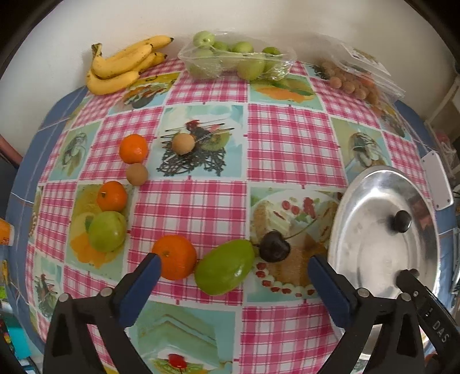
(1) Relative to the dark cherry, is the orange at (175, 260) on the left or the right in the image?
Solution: left
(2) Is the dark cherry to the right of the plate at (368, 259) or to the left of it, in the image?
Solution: left
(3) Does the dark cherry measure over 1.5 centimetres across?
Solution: yes
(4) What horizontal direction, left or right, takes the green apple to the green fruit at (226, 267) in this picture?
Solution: right
